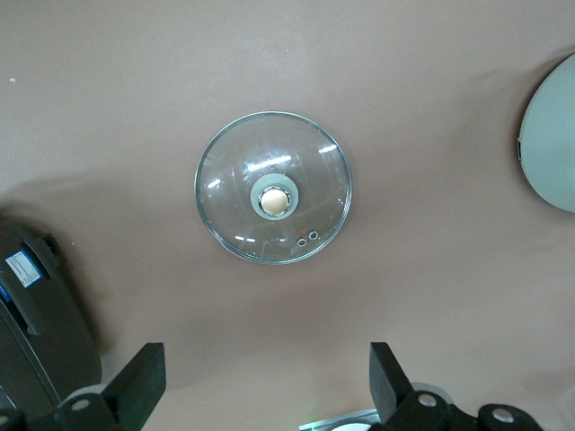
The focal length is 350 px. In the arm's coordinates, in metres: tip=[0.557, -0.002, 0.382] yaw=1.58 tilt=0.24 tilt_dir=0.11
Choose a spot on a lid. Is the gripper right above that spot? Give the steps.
Lid: at (274, 177)
Spot straight below the gripper: (276, 188)
Offset right in the picture: about -0.003 m
Offset up in the picture: about 0.010 m
Picture right, in the arm's axes = (cos(yaw), sin(yaw)) = (cos(1.58), sin(1.58)) = (-0.009, 1.000)
Picture up, in the arm's axes = (-sin(yaw), cos(yaw)) = (-1.000, -0.009)
Move = offset right * picture right + offset up * picture up = -0.003 * (-0.009, 1.000) + 0.010 * (-1.000, -0.009) = (-0.010, -0.003) m
Target = tip + move = (0.557, -0.002) + (-0.010, -0.003) = (0.547, -0.005) m
Length of the move = sqrt((-0.010)^2 + (-0.003)^2) = 0.010 m
Lined up (within 0.02 m)? 0.010 < 0.02, so yes
